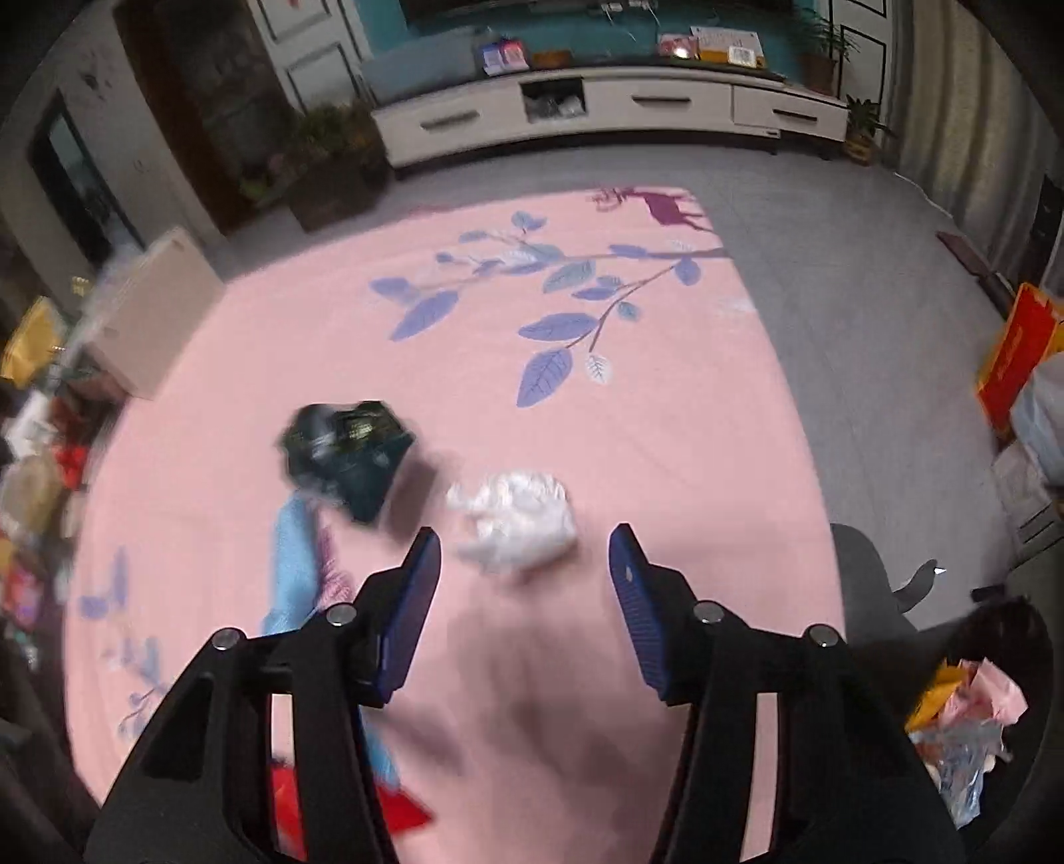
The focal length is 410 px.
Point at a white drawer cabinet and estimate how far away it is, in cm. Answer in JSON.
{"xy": [599, 107], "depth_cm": 121.3}
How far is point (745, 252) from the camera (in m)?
0.90
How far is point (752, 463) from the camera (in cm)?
18.2
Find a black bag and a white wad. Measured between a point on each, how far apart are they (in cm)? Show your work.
Black bag: at (346, 452), depth ≈ 16.8 cm
White wad: at (516, 519), depth ≈ 15.1 cm
Gap across the image ≈ 7.9 cm
Depth gap = 16.8 − 15.1 = 1.7 cm
Straight-line distance = √(gap across the image² + depth gap²) = √(7.9² + 1.7²) = 8.1 cm
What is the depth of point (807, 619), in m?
0.14
